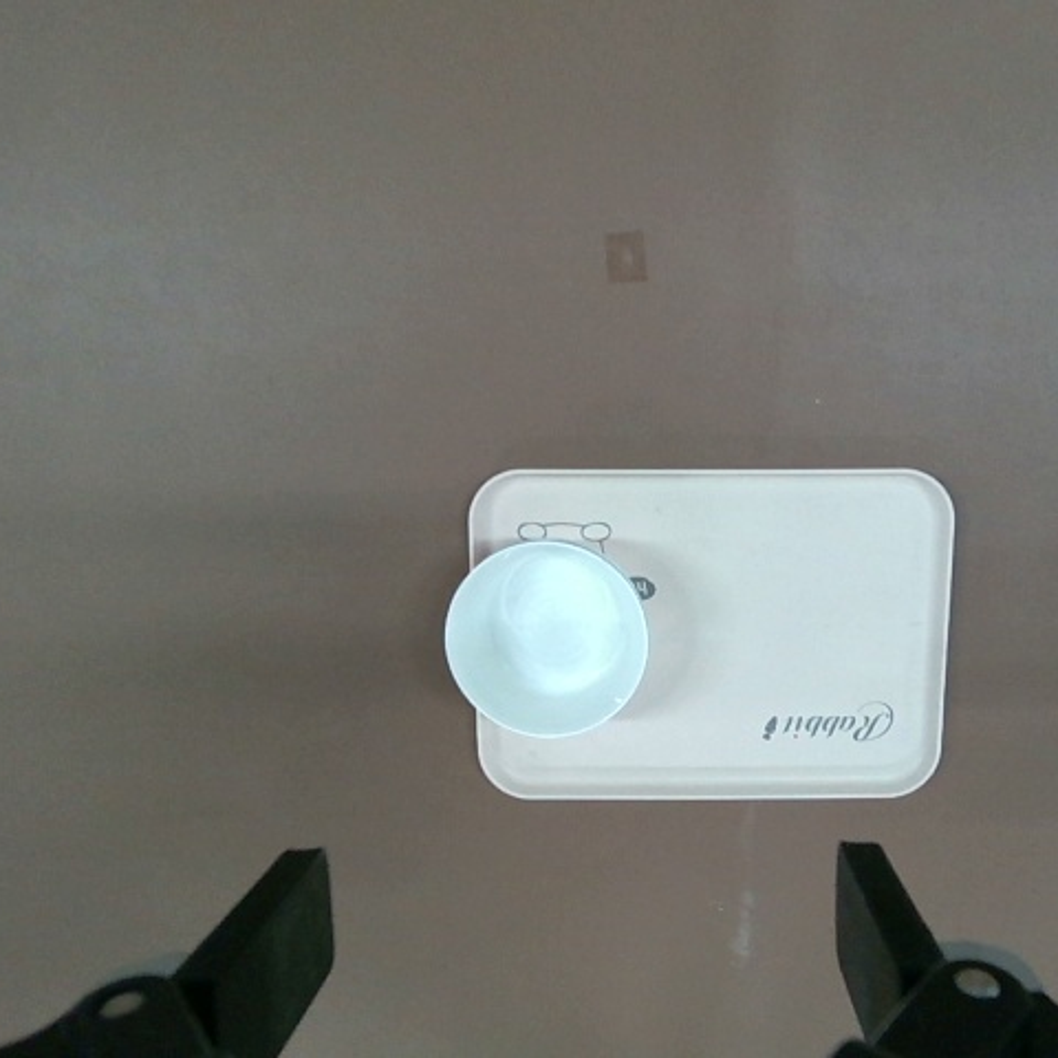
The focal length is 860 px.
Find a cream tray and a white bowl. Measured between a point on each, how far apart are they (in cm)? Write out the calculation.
Cream tray: pixel (812, 664), depth: about 56.2 cm
White bowl: pixel (549, 640), depth: about 54.4 cm
Offset across the image: about 17.1 cm
Depth offset = 56.2 - 54.4 = 1.8 cm
Straight-line distance = sqrt(offset across the image^2 + depth offset^2) = sqrt(17.1^2 + 1.8^2) = 17.2 cm
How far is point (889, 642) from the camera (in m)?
0.558
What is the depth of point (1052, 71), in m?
0.500
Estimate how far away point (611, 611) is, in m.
0.533
